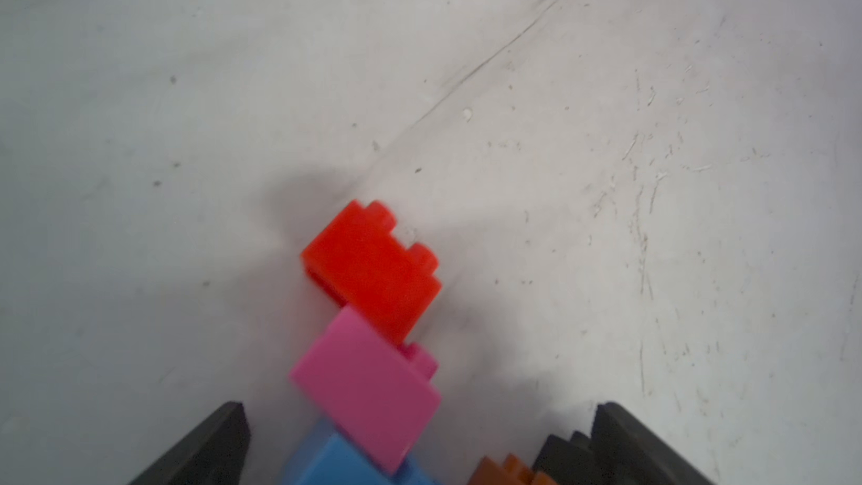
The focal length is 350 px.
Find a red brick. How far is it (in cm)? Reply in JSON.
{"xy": [374, 270], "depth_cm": 9.1}
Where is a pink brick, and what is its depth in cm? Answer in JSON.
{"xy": [366, 388], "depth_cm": 8.0}
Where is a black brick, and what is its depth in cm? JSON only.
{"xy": [564, 468], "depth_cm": 10.9}
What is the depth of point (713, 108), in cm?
18.9
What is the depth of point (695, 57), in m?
0.196
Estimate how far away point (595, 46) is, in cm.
17.5
